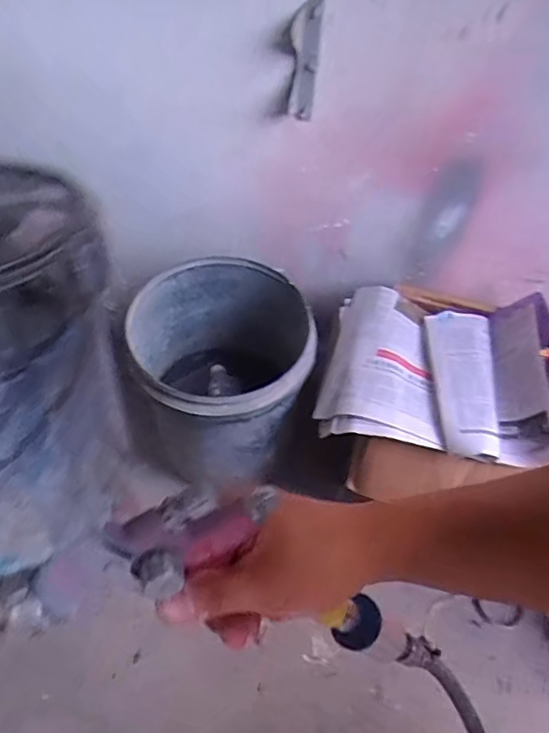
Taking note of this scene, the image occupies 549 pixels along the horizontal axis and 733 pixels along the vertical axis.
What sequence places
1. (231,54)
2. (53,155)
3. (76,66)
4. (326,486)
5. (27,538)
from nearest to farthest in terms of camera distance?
(27,538) → (231,54) → (76,66) → (53,155) → (326,486)

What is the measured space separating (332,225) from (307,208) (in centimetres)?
6.1

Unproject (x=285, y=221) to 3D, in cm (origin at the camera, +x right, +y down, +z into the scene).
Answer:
(2.1, -26.8, 105.7)

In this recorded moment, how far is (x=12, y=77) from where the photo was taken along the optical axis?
38.94 inches

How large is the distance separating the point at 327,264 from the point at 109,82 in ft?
1.628

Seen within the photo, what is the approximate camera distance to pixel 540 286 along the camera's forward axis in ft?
3.351

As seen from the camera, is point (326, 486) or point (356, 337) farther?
point (326, 486)

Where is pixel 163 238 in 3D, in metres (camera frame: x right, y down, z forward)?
(-0.225, -0.260, 1.163)

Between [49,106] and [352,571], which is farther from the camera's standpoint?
[49,106]

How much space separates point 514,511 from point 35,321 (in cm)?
27.2

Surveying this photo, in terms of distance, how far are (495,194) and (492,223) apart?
0.168 feet

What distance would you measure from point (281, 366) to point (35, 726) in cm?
76.3

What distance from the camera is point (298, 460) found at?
3.961 ft

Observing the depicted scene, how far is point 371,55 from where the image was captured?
0.811 meters

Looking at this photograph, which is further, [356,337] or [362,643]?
[356,337]

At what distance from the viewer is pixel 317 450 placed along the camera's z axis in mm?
1188

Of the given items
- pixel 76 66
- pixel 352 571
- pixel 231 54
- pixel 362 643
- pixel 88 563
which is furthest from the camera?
pixel 76 66

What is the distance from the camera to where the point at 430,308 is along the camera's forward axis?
1.034 m

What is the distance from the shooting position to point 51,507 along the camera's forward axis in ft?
0.630

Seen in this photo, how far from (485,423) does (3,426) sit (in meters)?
0.772

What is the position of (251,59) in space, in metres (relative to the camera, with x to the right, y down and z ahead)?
(-0.034, -0.457, 0.850)

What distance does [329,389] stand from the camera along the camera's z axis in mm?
940

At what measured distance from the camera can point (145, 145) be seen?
1031mm
